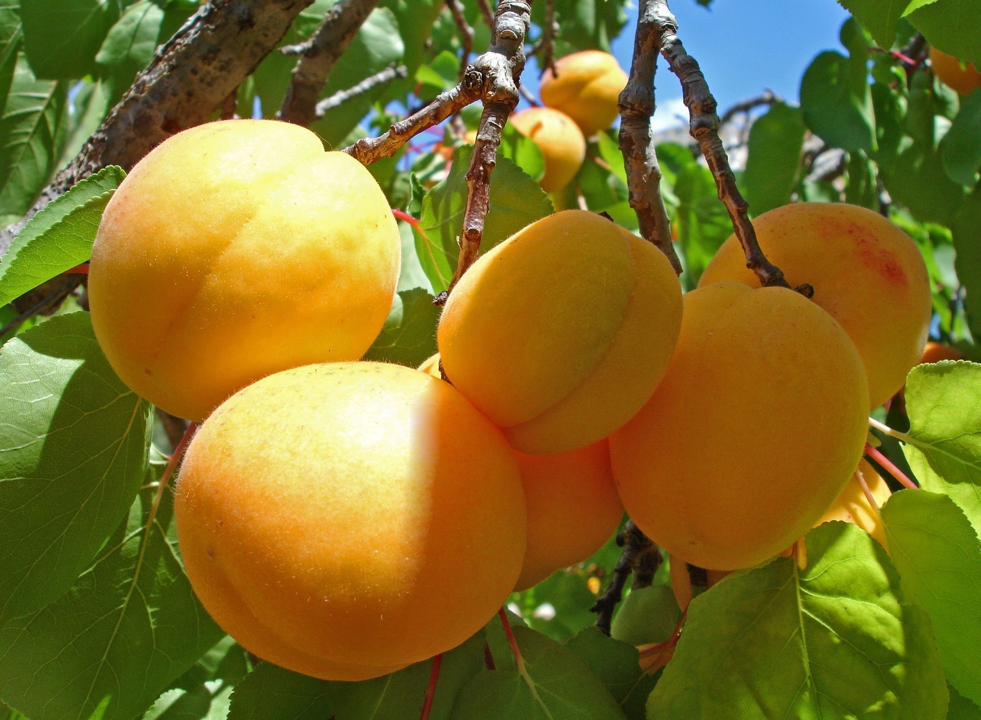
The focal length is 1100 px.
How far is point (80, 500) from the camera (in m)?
0.189
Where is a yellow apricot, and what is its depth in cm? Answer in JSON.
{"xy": [348, 518], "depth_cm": 13.9}
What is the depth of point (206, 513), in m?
0.146
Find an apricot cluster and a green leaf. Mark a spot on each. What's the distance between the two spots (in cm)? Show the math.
Apricot cluster: at (490, 412), depth ≈ 15.8 cm
Green leaf: at (450, 207), depth ≈ 21.8 cm
Difference across the image ≈ 3.9 cm
Depth difference = 21.8 − 15.8 = 6.0 cm
Straight-line distance = √(difference across the image² + depth difference²) = √(3.9² + 6.0²) = 7.2 cm
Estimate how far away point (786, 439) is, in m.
0.155
